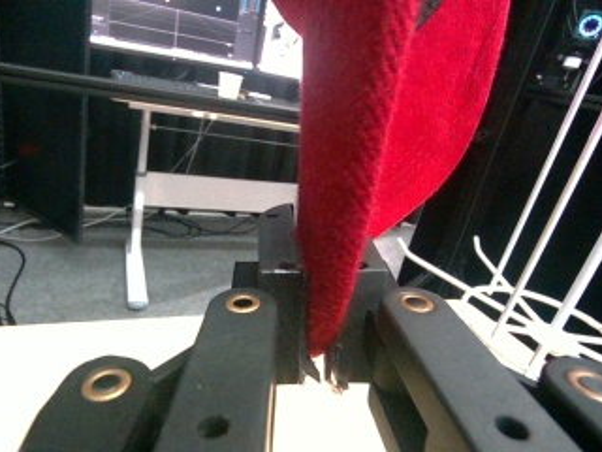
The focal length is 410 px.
Quick one: depth of pixel (245, 232)? No need to be exact.
2.1m
Pixel (510, 138) — depth? No need to be exact.
1.4m
how far away is pixel (100, 81) from the camera in this shot
No need to be exact.
0.9m
distance from camera to pixel (64, 66)? No need to be exact.
1.3m
How far does the camera sit from pixel (102, 170)? No need to be exact.
1.8m
Distance of pixel (132, 31) from the lens? No need to be exact.
1.5m
